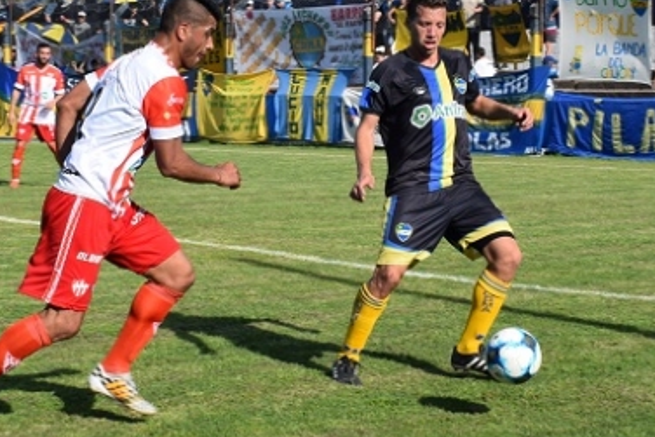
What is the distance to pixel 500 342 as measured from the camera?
7892 mm

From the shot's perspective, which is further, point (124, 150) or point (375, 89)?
point (375, 89)

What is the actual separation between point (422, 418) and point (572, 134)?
70.1 ft

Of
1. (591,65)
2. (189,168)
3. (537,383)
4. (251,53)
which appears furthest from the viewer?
(251,53)

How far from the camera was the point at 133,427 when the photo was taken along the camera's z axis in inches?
275

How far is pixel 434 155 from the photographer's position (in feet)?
26.6

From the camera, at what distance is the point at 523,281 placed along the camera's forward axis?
11.5 m

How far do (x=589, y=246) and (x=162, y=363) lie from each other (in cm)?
628

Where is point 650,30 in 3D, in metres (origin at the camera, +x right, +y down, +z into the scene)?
(5.82, -3.39, 27.56)

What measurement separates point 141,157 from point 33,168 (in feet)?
61.7

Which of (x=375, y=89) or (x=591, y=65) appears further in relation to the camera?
(x=591, y=65)

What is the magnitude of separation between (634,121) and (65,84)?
10.1 metres

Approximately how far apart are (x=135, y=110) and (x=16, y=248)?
7.28m

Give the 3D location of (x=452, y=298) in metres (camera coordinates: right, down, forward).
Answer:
(0.87, 0.56, 10.80)

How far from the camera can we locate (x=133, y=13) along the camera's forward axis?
128ft

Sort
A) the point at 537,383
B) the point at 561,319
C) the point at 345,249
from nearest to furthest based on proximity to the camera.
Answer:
the point at 537,383
the point at 561,319
the point at 345,249

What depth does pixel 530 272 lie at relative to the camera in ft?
39.3

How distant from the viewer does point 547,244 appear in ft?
45.6

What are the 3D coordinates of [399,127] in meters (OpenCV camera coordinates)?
(0.39, -0.48, 8.17)

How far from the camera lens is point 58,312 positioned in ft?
21.9

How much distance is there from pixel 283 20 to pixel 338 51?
5.83 ft

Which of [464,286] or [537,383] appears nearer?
[537,383]

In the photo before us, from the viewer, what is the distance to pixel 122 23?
3640cm
